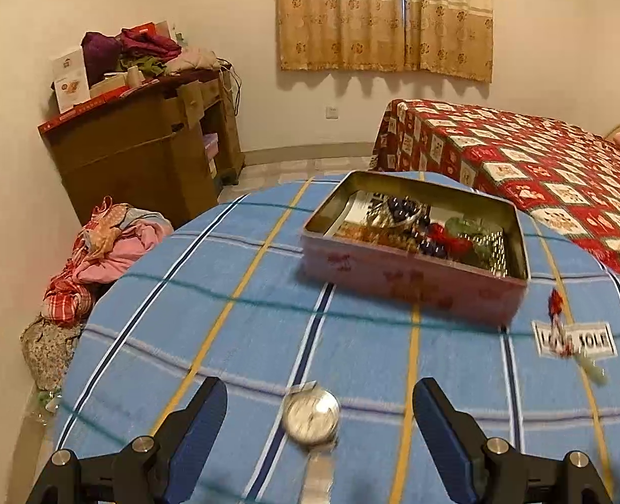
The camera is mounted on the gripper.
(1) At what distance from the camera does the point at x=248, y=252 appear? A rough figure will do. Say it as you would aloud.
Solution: Three hundred twenty-two millimetres
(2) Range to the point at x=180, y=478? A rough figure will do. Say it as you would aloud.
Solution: Fifty-nine millimetres
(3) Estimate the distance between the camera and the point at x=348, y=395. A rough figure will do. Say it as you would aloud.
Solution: One hundred eighty-eight millimetres
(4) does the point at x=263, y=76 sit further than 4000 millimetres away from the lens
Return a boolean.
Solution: False
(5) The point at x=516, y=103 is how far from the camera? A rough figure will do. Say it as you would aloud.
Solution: One thousand eight hundred eighty millimetres
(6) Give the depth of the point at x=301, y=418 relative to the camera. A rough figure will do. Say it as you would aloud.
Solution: One hundred seventy millimetres
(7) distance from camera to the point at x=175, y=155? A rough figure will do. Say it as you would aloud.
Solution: One thousand thirty-four millimetres
